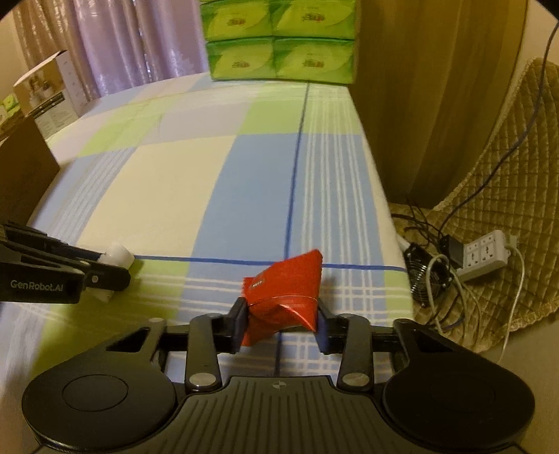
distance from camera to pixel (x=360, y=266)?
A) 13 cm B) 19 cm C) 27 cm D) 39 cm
B
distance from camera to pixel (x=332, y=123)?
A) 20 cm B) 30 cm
B
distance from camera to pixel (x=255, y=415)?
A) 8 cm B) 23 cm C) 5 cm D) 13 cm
C
